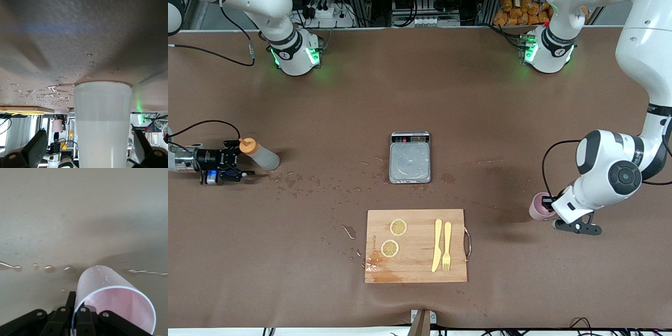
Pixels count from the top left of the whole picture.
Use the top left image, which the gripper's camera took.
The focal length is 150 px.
Input: Right or left: which way to slide the gripper toward the bottle at 101,122? Format: JSON
Output: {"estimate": "right"}
